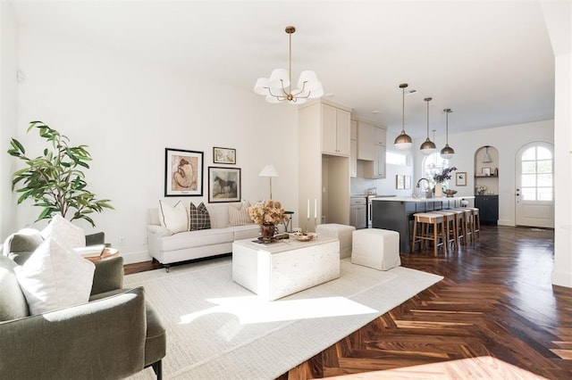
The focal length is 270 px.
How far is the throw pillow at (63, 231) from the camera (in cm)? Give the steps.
Endpoints: (48, 223), (85, 246)
Real size ≈ 35.9 cm
Size in the image = √((85 - 48)² + (246 - 223)²) = 44 px
Depth = focal length × real size / size in the image = 270 × 35.9 / 44 = 220.3 cm
